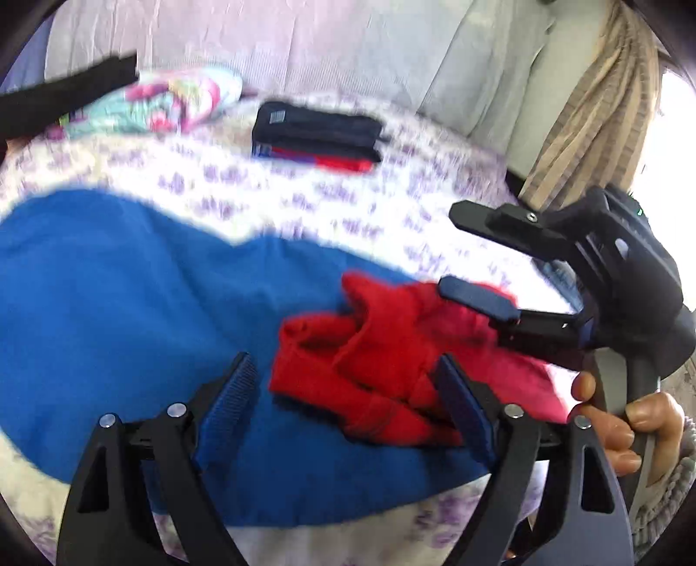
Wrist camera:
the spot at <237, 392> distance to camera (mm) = 93
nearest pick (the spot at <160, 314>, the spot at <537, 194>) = spot at <160, 314>
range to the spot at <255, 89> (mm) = 649
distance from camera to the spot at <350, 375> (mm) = 119
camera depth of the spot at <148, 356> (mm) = 98
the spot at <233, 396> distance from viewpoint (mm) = 89
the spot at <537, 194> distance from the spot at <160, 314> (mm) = 922
